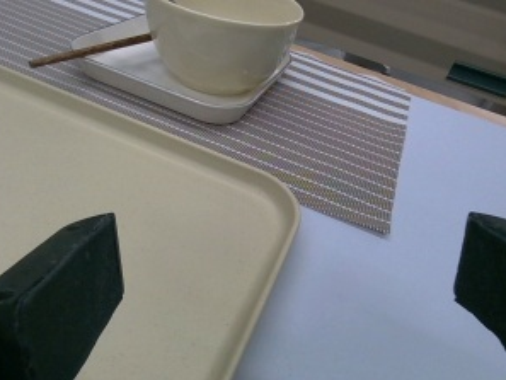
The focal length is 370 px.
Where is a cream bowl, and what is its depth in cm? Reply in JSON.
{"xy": [224, 38], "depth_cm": 23.9}
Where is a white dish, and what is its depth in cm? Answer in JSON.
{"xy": [198, 104], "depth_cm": 25.1}
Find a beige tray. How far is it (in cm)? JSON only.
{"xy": [23, 161], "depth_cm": 19.8}
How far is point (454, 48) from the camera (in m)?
1.213
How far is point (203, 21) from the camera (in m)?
0.231
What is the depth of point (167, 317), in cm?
14.8
